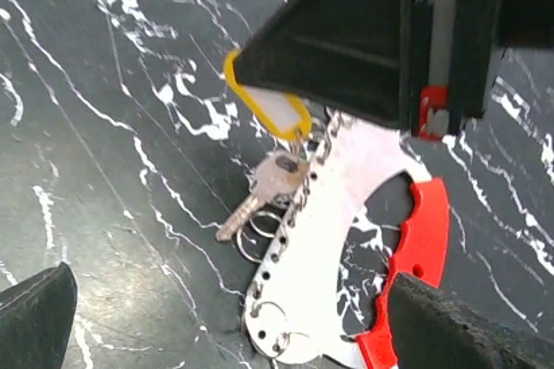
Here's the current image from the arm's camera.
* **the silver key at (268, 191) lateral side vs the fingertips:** right
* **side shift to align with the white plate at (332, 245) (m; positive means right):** 0.050
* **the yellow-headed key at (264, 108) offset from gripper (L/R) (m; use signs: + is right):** 0.014
